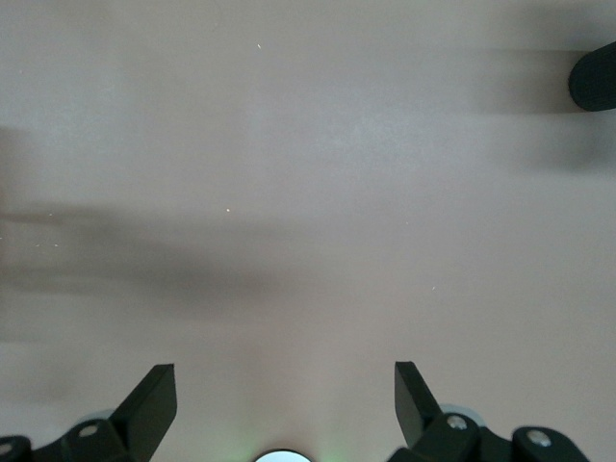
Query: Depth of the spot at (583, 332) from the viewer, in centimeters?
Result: 68.0 centimeters.
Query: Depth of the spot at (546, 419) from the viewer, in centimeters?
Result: 71.0 centimeters.
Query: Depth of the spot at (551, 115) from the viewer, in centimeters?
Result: 61.7 centimeters.
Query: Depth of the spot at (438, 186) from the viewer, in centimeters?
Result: 63.8 centimeters.
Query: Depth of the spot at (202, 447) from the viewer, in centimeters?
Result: 72.7 centimeters.
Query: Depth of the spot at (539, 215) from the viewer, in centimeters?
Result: 64.5 centimeters.
